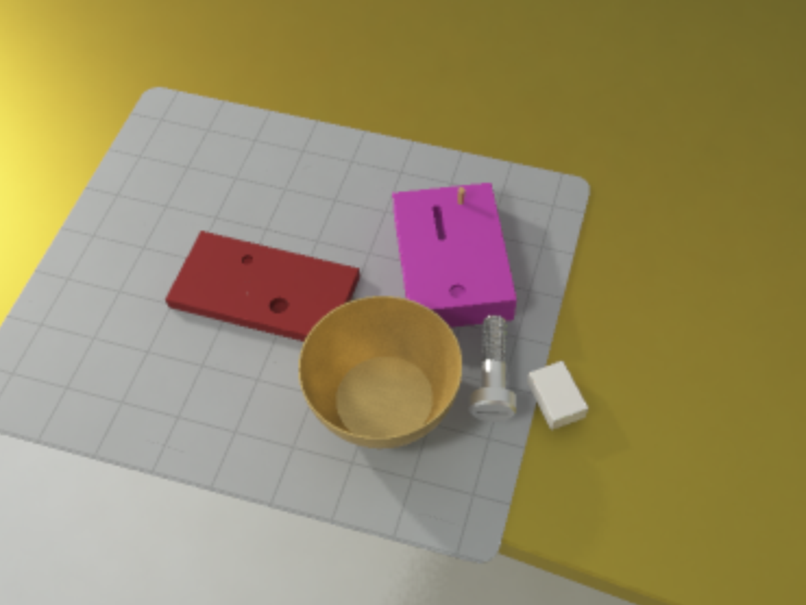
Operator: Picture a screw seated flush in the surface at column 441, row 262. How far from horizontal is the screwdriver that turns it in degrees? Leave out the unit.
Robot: 90
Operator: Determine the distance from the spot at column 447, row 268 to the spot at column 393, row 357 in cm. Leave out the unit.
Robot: 7.2
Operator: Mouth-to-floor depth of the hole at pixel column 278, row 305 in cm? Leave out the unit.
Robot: 0.7
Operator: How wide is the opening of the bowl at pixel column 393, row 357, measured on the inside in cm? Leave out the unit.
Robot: 9.8
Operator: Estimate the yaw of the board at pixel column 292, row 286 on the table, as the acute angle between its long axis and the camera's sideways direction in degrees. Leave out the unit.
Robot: 17
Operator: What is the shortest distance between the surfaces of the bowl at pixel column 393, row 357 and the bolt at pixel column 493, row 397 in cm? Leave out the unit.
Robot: 1.3
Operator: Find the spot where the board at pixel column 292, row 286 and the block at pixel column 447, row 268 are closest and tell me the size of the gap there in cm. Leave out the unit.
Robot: 3.0
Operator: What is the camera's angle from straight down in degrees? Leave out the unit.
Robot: 33
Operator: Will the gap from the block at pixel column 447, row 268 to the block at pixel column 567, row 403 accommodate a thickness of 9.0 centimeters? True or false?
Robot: False.
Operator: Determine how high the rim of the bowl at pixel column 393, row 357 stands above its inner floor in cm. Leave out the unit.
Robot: 4.6
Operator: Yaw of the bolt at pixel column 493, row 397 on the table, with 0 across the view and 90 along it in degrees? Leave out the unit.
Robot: 86
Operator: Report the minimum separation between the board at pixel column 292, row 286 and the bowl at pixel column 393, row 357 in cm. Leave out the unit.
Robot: 1.5
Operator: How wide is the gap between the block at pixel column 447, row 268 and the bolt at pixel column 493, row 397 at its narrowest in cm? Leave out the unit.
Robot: 0.7
